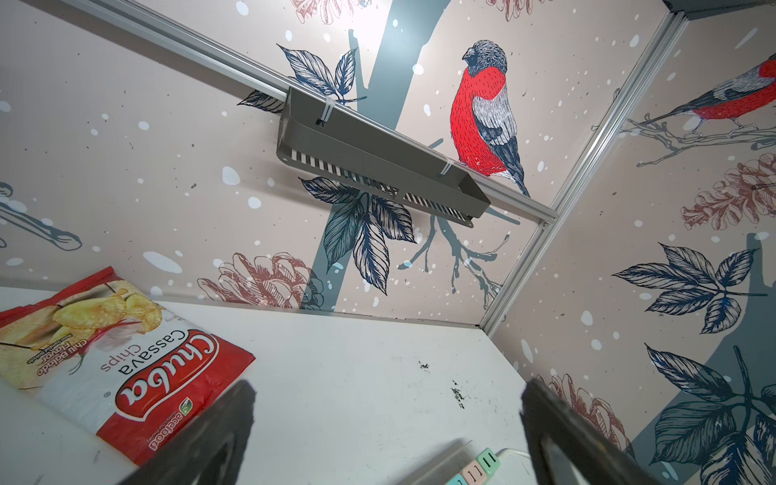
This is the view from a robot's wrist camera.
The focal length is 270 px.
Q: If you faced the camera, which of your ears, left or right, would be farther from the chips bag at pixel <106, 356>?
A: Left
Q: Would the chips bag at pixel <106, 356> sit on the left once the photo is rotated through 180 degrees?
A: No
